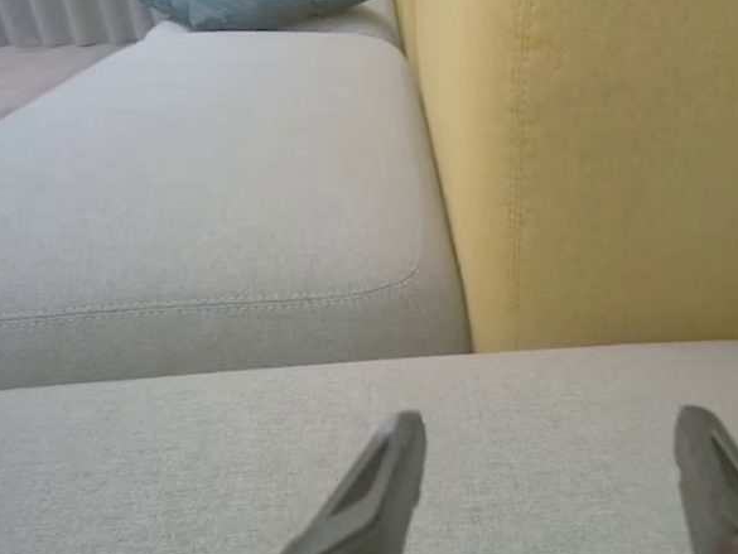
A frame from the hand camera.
Operator: The yellow cushion at (667, 104) nearer to the lens than the grey seat at (111, 192)? (Y/N)
Robot: Y.
Operator: At what distance from the camera does the point at (43, 35) appear, in inches? Roughly is fine. Just the number.
Robot: 141
Operator: How much distance separates the camera from the point at (96, 192), in inches? Roughly is fine. Just the number.
Robot: 25
Operator: So which is further, the point at (99, 534) or the point at (554, 288)?
Robot: point at (554, 288)
Operator: Who's closer to the camera, the point at (304, 364) or the point at (167, 30)?
Robot: point at (304, 364)
Operator: How far from the camera would you say the point at (583, 215) is, in inches? Roughly is fine. Just the number.
Robot: 16
Operator: I want to know how far the point at (583, 215) is from the yellow cushion at (667, 104). Report lengths in inches. Roughly is fine. Just the number.
Robot: 3
Operator: Distance from the point at (99, 534) to the grey seat at (111, 192), in inches? Roughly is fine. Just the number.
Robot: 17
